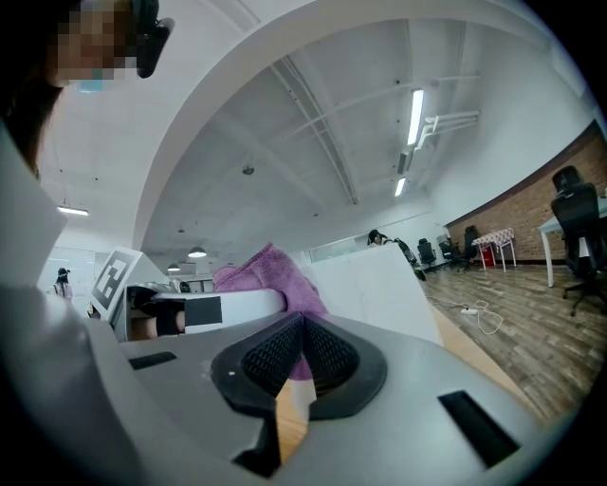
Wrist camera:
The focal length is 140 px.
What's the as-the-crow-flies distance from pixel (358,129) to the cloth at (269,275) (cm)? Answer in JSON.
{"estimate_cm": 346.9}

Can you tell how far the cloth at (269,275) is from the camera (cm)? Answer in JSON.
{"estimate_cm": 13.8}

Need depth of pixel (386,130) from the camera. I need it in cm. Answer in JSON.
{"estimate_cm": 237.8}

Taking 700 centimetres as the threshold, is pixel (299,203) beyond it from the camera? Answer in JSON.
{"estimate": false}

